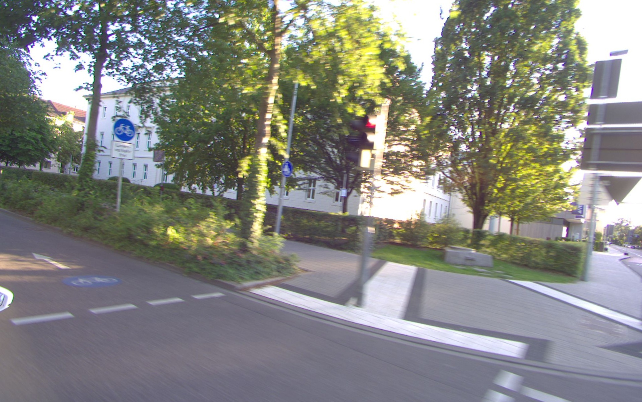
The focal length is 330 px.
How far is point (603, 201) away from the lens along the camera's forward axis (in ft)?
41.8

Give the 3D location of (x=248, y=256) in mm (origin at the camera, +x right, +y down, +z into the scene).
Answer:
(-1468, 880, 6563)

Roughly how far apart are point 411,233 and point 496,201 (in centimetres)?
673

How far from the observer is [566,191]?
27614 mm

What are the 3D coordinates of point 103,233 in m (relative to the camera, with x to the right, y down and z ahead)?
(-5.52, 0.58, 8.31)

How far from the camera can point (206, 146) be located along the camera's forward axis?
17.2 meters

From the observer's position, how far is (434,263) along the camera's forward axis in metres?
11.2

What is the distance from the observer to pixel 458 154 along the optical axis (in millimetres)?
19593

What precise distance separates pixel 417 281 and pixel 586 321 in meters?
3.39

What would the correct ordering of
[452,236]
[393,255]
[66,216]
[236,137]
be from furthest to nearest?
[236,137] → [452,236] → [393,255] → [66,216]

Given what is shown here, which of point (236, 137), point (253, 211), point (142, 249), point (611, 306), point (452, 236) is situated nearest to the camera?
point (253, 211)

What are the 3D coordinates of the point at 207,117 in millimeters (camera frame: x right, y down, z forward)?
(-6084, -4708, 17480)

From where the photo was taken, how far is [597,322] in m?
6.67

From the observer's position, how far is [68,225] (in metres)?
9.20

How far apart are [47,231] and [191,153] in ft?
30.7

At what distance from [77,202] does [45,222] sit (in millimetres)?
1059

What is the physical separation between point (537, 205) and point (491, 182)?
1262cm

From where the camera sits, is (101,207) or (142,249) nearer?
(142,249)

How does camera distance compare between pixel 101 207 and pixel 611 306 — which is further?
pixel 101 207

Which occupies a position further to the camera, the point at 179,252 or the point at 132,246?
the point at 132,246

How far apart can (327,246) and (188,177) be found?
1005 centimetres

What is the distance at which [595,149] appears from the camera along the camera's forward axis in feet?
25.7

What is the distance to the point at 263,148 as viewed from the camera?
6.84m
